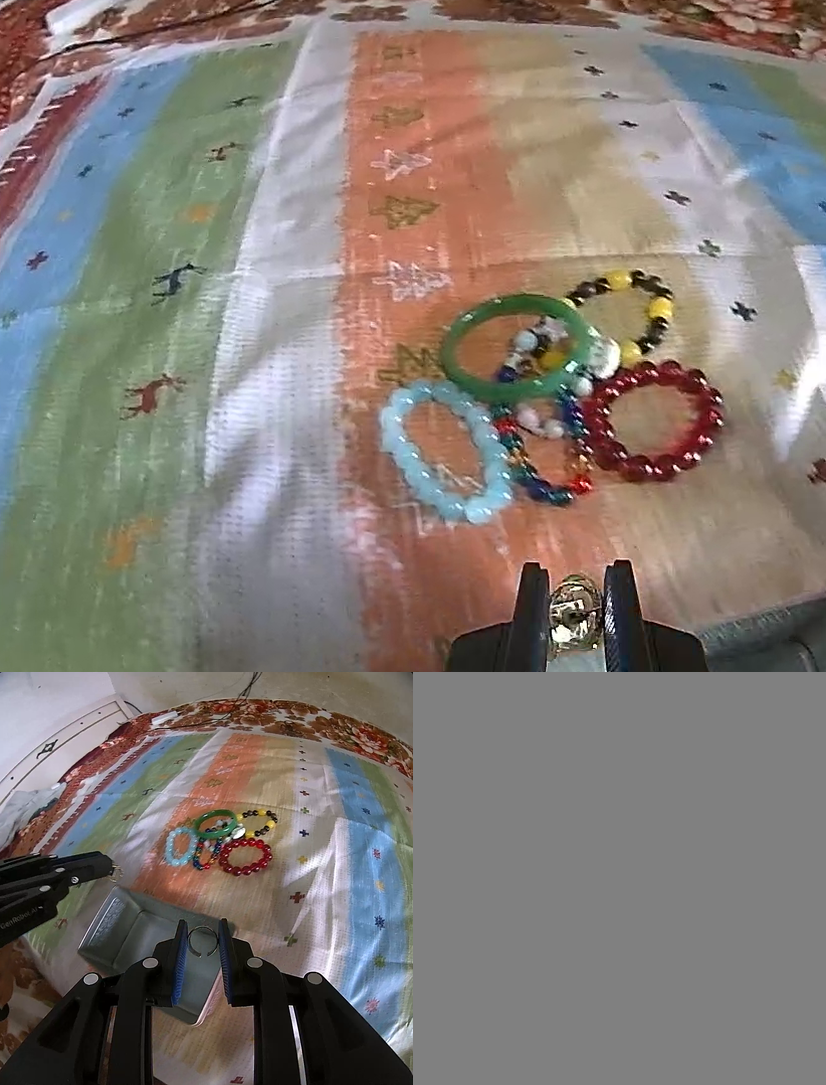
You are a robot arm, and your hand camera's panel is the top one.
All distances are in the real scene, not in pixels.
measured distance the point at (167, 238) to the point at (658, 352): 32 centimetres
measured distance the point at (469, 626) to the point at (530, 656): 14 centimetres
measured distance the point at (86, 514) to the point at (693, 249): 38 centimetres
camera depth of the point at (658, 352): 31 centimetres
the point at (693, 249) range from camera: 36 centimetres
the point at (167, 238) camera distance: 39 centimetres
